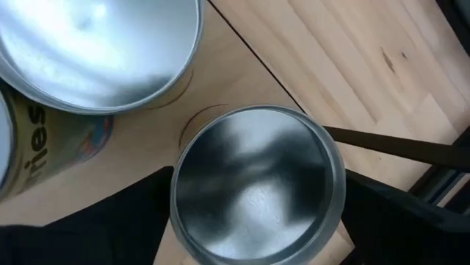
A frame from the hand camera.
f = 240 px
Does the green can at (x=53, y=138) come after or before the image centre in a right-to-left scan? after
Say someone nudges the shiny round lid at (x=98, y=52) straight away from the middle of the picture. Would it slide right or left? left
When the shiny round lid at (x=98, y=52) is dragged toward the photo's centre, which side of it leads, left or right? right
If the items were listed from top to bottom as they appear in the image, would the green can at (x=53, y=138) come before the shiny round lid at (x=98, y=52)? no
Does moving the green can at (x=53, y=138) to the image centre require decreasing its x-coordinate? no
